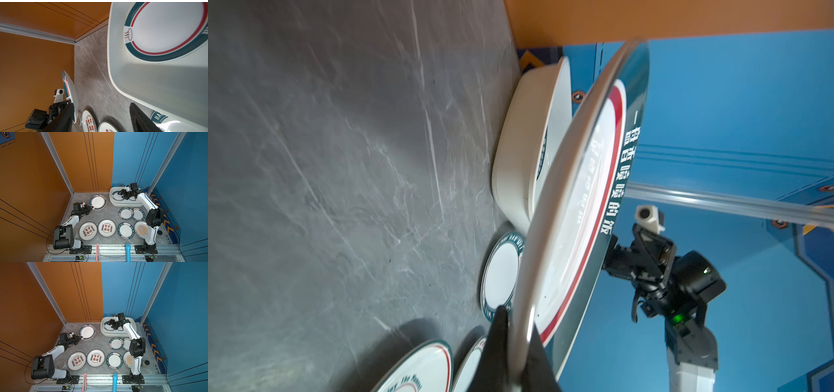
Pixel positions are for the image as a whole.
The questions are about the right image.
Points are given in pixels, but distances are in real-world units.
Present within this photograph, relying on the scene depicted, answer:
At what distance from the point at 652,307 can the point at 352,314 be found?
466 mm

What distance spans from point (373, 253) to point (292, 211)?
0.237 feet

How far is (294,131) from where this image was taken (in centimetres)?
13.3

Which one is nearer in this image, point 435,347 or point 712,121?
point 435,347

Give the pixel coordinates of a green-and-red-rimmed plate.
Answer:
[580, 203]

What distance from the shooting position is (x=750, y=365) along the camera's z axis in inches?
24.81

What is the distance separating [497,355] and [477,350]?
44.9cm

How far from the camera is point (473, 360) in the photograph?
16.78 inches

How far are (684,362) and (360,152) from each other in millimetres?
537

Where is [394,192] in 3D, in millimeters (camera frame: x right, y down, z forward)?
(-111, 0, 207)

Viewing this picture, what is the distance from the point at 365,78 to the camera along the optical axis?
16.7cm

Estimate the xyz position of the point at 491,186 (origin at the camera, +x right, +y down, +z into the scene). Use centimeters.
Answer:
(-4.0, -1.0, 40.0)

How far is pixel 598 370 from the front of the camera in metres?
0.742

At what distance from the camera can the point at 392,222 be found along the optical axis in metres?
0.210

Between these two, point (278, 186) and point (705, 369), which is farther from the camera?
point (705, 369)

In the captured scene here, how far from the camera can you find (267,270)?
13.1cm

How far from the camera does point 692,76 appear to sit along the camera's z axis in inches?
16.63
